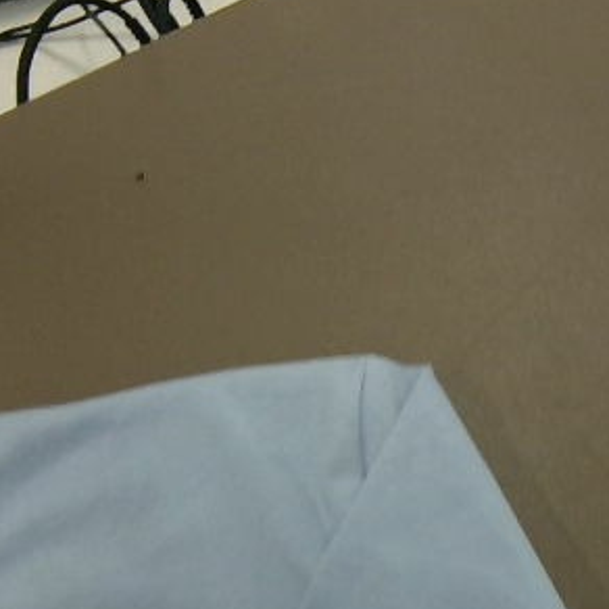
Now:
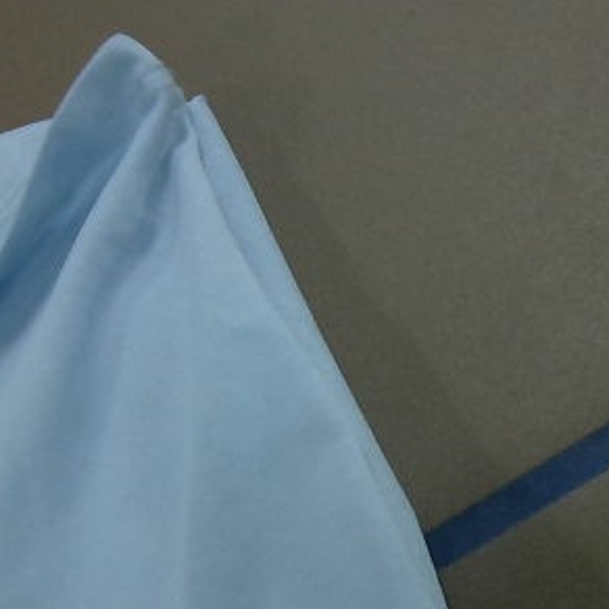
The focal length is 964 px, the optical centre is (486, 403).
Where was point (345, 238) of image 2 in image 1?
[597, 545]
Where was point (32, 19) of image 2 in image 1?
[222, 241]
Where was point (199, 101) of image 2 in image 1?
[427, 370]
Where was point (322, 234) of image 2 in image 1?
[571, 536]
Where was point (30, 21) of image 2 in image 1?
[219, 243]
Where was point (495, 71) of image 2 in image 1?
out of view
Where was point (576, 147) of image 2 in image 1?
out of view
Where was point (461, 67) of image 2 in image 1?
out of view
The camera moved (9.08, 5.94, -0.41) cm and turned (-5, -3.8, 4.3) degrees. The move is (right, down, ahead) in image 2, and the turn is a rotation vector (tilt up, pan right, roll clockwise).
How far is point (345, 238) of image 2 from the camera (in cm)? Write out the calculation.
Same point in image 1: (597, 545)
Lens distortion: small
Without the rotation = (597, 545) rotated by (5, 3.8, -4.3) degrees = (668, 450)
Shift in x = 668 - 345 = 323 px
Pixels from centre = 668 - 486 = 182 px
Depth = (focal length * move right - pixels from centre * move ahead) / shift = (964 * 9.08 - 182 * (-0.41)) / 323 = (8753.12 - (-74.62)) / 323 = 8827.74 / 323 = 27.3 cm
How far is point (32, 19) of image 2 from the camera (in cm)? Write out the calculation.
Same point in image 1: (222, 241)
Lens distortion: small
Without the rotation = (222, 241) rotated by (5, 3.8, -4.3) degrees = (271, 175)
Shift in x = 271 - 32 = 239 px
Pixels from centre = 271 - 486 = -215 px
Depth = (focal length * move right - pixels from centre * move ahead) / shift = (964 * 9.08 - (-215) * (-0.41)) / 239 = (8753.12 - 88.15) / 239 = 8664.97 / 239 = 36.3 cm
